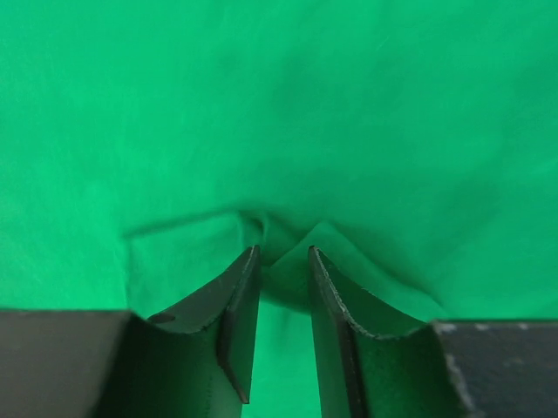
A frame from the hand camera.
distance from fingertips to the green cloth at <179, 134>: 73 millimeters
